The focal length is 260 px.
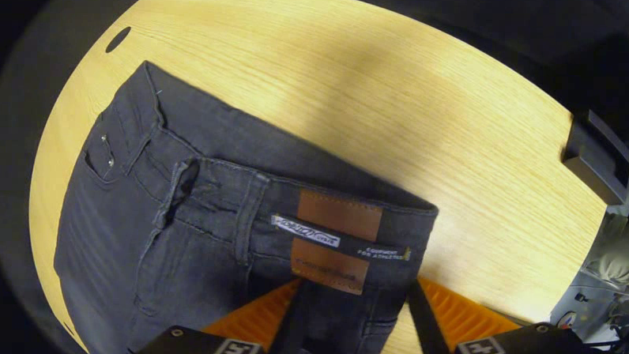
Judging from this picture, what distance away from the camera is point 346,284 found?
13.6 cm

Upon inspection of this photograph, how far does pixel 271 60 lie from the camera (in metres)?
0.185

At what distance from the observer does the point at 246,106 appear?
0.599 feet

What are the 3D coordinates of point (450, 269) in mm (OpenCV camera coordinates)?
(90, 72, 142)

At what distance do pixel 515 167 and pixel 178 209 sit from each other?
25.9 centimetres

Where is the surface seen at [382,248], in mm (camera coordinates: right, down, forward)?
(37, 46, 132)

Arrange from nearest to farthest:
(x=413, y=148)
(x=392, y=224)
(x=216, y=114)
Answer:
(x=392, y=224)
(x=413, y=148)
(x=216, y=114)

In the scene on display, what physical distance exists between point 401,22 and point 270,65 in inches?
4.79

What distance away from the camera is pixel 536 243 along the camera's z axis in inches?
5.15

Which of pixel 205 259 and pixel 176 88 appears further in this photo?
pixel 176 88

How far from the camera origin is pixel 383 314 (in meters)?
0.131

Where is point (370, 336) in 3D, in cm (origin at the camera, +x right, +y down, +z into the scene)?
(3.1, 11.8, 13.1)

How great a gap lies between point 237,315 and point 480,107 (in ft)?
0.709

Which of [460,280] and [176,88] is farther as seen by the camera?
[176,88]

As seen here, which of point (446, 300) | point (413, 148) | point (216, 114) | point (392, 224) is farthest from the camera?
point (216, 114)

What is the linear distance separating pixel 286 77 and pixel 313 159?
0.256ft

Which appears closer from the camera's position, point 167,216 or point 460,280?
point 460,280

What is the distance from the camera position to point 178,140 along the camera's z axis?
18.7 centimetres

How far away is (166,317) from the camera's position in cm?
16.5

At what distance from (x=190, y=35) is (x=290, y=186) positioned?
0.738 ft

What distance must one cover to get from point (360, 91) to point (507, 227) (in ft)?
0.513

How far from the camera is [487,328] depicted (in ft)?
0.211

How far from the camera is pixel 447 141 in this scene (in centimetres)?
15.5
